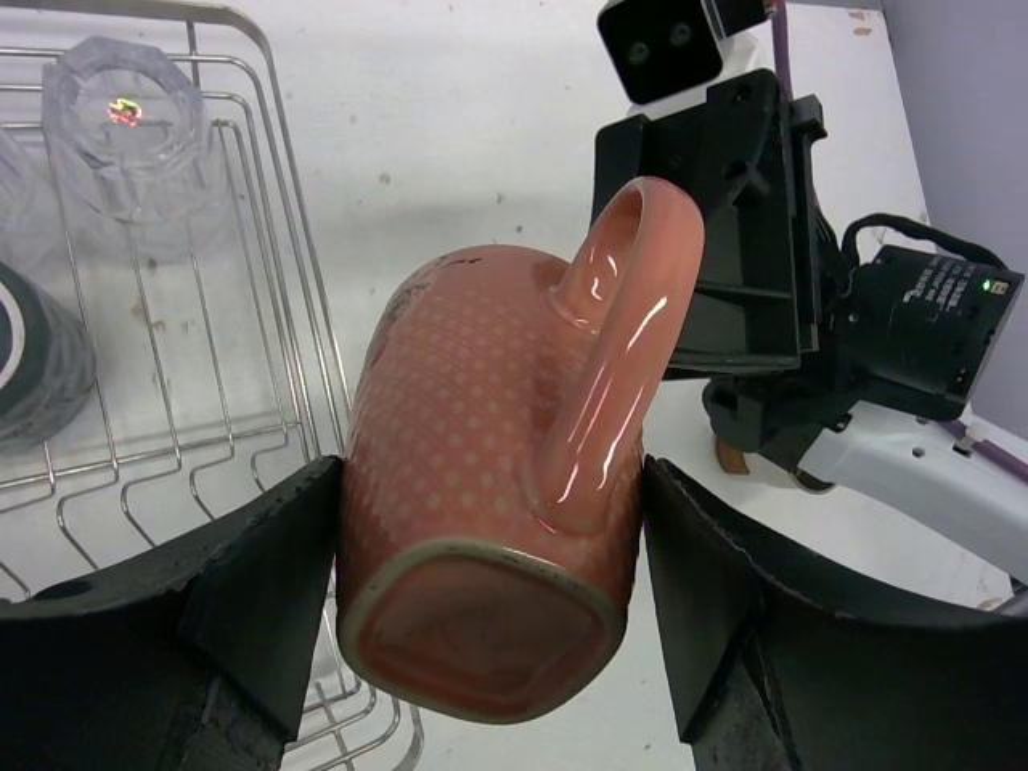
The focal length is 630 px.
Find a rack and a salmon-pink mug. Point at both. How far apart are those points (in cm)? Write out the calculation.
Rack: at (222, 381), depth ~ 39.3 cm
Salmon-pink mug: at (516, 365), depth ~ 13.2 cm
Offset across the image ~ 18.9 cm
Depth offset = 39.3 - 13.2 = 26.1 cm
Straight-line distance = sqrt(offset across the image**2 + depth offset**2) = sqrt(18.9**2 + 26.1**2) = 32.2 cm
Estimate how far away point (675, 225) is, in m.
0.123
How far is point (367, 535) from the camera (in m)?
0.119
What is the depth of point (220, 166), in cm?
40.2
